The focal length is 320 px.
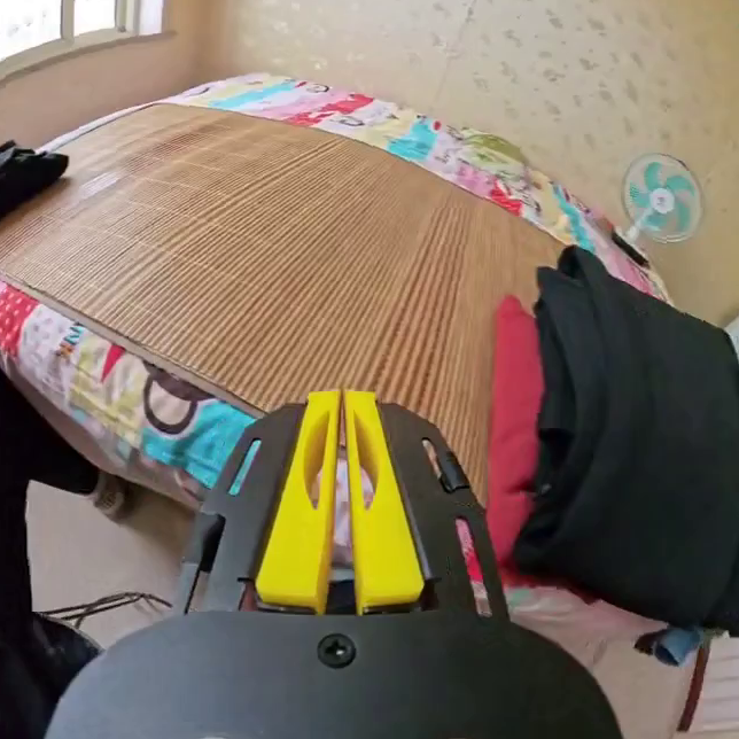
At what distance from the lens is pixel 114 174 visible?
448mm

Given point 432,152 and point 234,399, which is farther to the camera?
point 432,152

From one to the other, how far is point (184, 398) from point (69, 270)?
0.281 metres

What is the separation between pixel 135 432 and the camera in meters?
0.247

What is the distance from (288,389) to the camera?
29.2cm

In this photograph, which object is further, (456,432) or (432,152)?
(432,152)

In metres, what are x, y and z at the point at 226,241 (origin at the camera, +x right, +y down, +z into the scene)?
(-0.190, -0.179, 0.396)

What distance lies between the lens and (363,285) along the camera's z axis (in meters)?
0.416

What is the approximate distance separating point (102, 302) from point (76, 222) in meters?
0.238

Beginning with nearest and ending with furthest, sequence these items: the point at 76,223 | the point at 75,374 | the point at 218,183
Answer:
1. the point at 75,374
2. the point at 76,223
3. the point at 218,183

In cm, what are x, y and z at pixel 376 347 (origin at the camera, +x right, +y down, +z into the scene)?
(0.9, -2.5, 35.9)

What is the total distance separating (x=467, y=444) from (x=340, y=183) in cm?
54.0

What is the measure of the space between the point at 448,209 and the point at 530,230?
265 millimetres

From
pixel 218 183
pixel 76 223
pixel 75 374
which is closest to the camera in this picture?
pixel 75 374

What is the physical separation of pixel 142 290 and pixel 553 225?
1.034 meters

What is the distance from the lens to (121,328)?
0.274m

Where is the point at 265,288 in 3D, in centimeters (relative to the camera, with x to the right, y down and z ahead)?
(-12.1, -9.7, 36.2)

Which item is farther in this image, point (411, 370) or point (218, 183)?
point (218, 183)

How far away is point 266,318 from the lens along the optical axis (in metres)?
0.336

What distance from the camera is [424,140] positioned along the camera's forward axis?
37.95 inches

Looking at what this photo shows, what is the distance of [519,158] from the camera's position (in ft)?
3.423

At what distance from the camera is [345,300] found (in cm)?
39.0

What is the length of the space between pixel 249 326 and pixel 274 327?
2.7 cm
